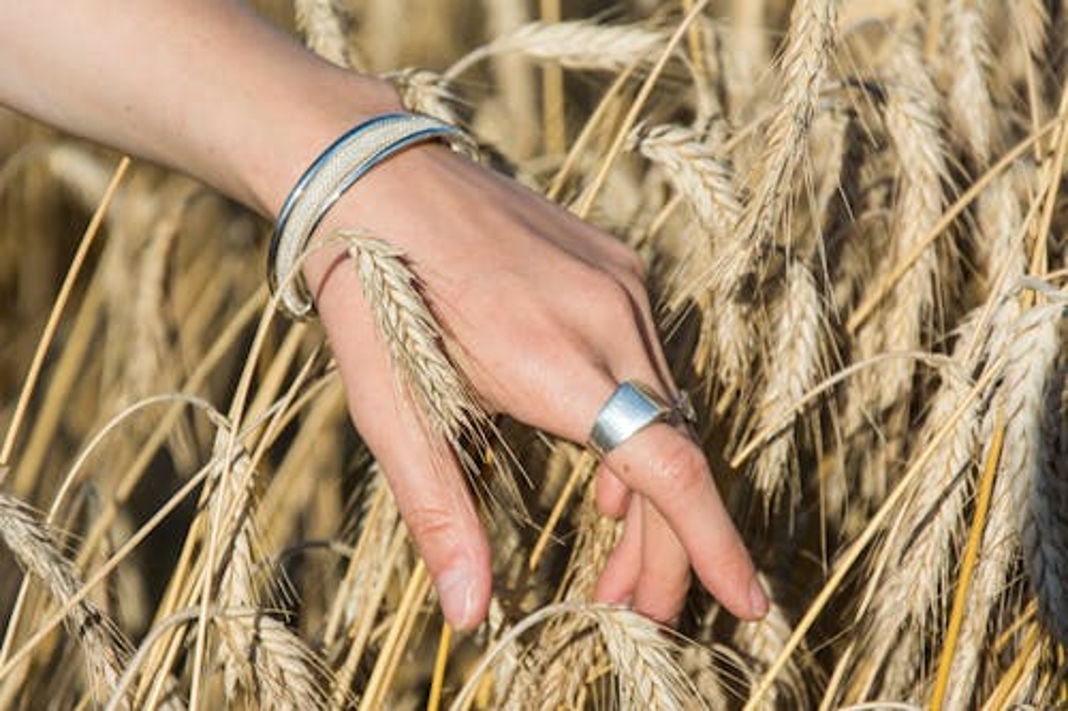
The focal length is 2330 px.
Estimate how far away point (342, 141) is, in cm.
59.3
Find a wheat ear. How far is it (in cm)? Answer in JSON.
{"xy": [255, 635], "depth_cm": 61.6}
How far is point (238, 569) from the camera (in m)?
0.649
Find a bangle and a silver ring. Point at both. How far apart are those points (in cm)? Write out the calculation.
Bangle: pixel (334, 186), depth ≈ 59.0 cm
Silver ring: pixel (633, 415), depth ≈ 57.7 cm
Gap in the image plane ≈ 9.5 cm
Depth gap = 59.0 - 57.7 = 1.3 cm
Total distance = √(gap in the image plane² + depth gap²) = √(9.5² + 1.3²) = 9.6 cm
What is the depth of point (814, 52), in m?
0.608
